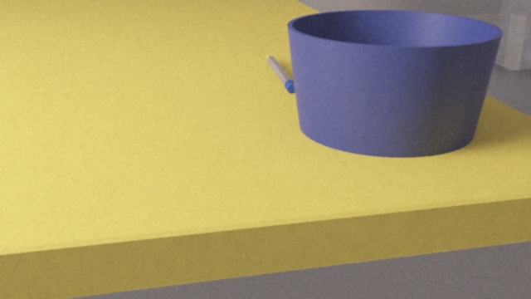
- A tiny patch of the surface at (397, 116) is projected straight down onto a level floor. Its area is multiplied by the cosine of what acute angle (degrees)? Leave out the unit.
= 82
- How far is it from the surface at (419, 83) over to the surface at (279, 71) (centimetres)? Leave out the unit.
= 21.4
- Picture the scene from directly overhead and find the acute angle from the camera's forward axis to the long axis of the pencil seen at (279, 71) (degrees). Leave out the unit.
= 9
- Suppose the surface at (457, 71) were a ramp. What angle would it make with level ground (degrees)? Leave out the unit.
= 83
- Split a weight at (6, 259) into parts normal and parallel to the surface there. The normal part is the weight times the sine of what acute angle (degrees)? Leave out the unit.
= 0
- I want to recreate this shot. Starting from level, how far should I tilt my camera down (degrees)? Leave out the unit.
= 21
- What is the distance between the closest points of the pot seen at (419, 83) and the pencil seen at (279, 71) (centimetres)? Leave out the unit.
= 4.1
